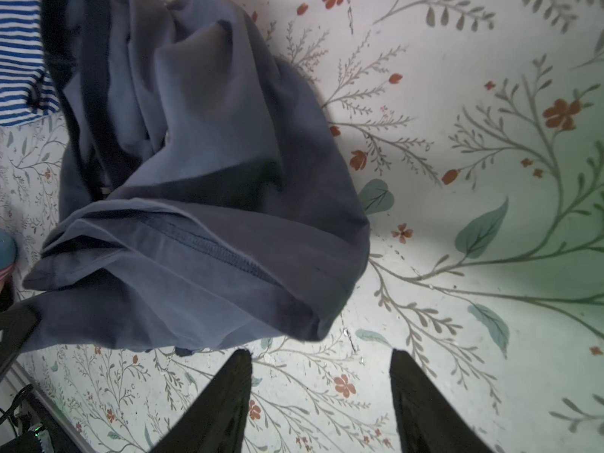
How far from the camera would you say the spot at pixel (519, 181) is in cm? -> 11.4
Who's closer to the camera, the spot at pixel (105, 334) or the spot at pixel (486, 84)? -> spot at pixel (486, 84)
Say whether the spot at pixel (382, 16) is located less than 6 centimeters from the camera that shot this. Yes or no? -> no
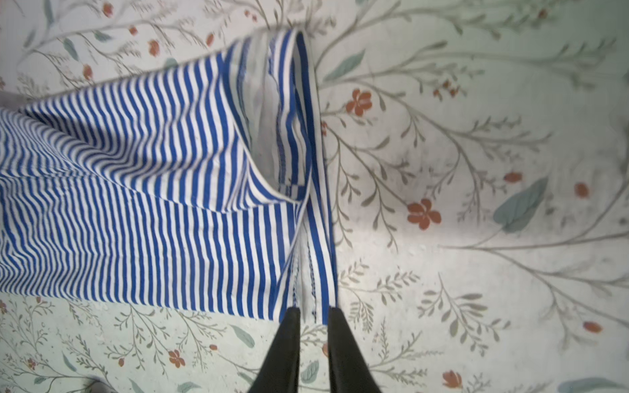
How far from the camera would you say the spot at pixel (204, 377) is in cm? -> 20.9
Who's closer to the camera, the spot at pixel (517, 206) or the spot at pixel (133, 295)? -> spot at pixel (517, 206)
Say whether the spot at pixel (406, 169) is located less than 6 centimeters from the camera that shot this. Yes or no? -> no
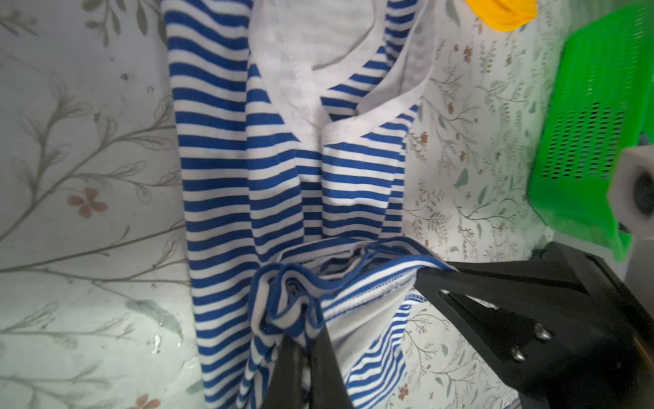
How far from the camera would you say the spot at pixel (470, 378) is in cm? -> 34.0
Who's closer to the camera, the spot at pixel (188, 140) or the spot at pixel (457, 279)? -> spot at pixel (188, 140)
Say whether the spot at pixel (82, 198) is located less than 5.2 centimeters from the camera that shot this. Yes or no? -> no
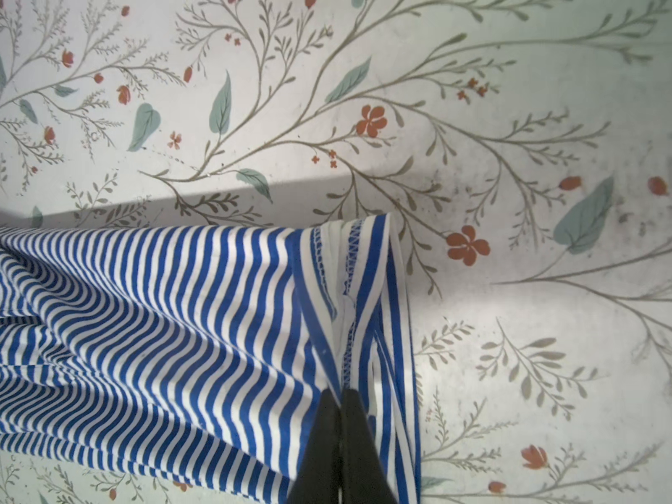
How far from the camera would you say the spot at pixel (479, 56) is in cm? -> 12.5
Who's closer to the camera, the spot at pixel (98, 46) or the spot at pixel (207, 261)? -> spot at pixel (207, 261)
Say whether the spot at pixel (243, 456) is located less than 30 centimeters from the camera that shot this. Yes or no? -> yes
